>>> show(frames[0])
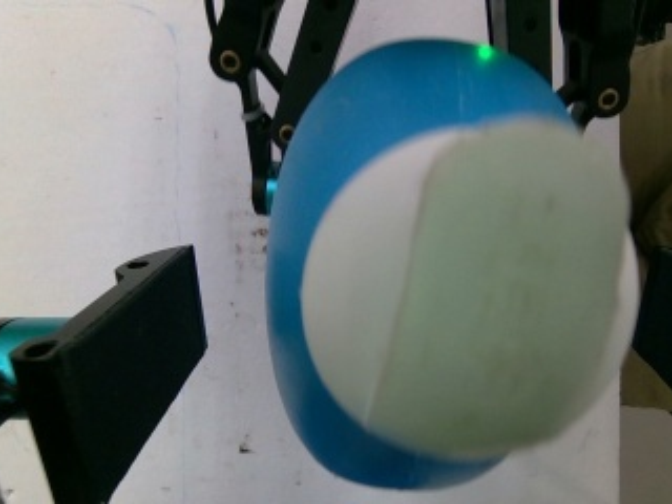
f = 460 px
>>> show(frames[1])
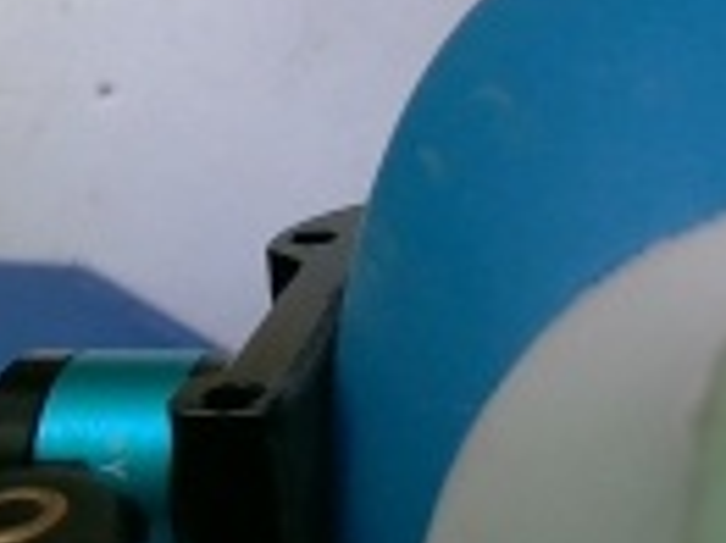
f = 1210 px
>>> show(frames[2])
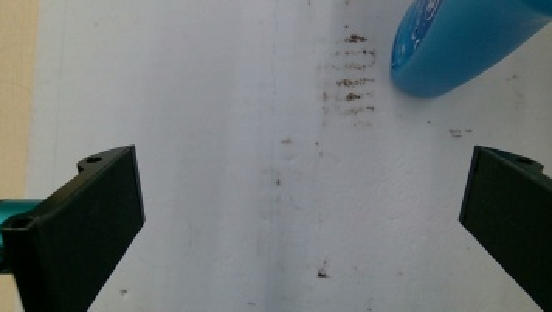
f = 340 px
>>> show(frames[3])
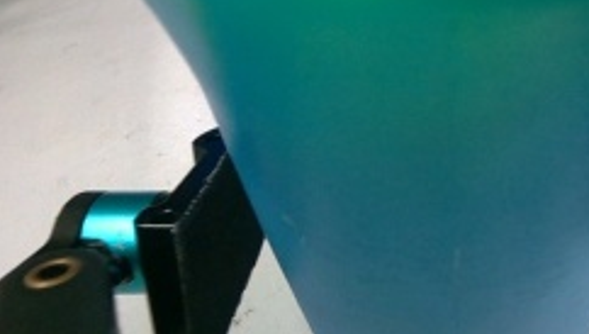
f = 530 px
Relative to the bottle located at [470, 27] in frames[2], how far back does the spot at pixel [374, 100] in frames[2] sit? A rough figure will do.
4 inches
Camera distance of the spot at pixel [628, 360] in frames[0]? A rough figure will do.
16 inches
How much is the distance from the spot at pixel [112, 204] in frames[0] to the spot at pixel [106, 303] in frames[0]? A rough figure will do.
10 inches
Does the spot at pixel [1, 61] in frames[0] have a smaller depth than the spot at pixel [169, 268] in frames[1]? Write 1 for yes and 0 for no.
1
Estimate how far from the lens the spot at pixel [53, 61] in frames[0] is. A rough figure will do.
12 inches
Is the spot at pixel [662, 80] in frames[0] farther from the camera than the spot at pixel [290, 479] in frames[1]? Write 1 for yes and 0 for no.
1
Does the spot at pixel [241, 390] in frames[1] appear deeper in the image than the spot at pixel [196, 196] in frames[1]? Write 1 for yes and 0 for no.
0
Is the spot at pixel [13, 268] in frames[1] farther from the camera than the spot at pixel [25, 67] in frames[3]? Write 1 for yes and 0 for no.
1
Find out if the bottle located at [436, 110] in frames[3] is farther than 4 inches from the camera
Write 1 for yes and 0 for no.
0
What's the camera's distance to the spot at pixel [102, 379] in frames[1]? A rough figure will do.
4 inches
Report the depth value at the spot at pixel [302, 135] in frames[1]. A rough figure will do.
17 inches
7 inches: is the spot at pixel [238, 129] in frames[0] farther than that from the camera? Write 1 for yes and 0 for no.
1
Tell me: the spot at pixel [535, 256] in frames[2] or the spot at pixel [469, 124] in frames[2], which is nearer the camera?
the spot at pixel [535, 256] in frames[2]
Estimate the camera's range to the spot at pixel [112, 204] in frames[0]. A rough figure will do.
12 inches
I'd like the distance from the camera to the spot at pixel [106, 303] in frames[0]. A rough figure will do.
3 inches
